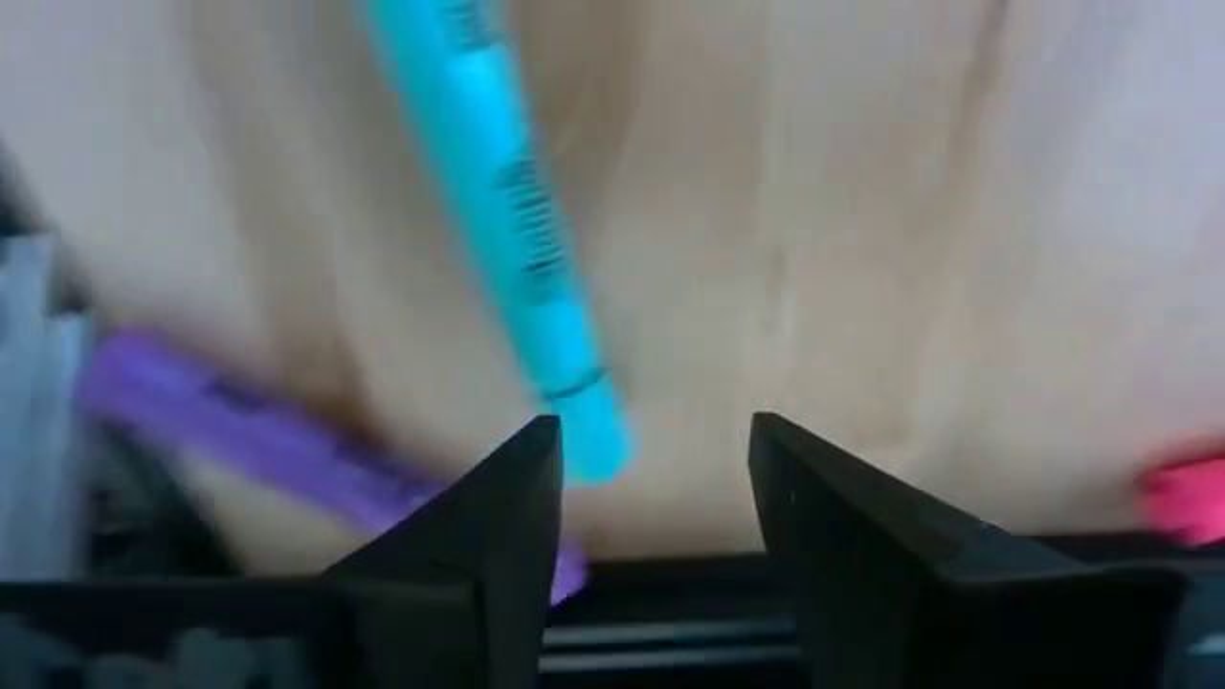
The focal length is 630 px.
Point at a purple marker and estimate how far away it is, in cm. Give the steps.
Position in the image: (288, 450)
Endpoints: (243, 473), (277, 405)
Size in pixels = √((277 - 243)² + (473 - 405)²) = 76 px
True size ≈ 1.8 cm
Distance from the camera = focal length · true size / size in pixels = 630 · 1.8 / 76 = 14.9 cm
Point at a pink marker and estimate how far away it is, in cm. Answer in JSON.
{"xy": [1185, 498], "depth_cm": 15.1}
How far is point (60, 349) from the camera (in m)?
0.121
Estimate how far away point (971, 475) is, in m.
0.153
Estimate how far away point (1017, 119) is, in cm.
10.7
